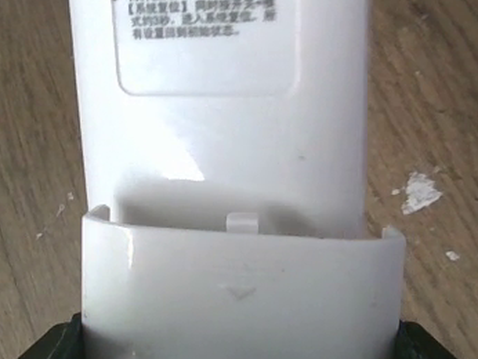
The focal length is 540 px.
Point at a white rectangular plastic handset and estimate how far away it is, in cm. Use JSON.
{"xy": [243, 303], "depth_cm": 8.6}
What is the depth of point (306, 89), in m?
0.088
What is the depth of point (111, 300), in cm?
8.9
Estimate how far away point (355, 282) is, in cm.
8.6
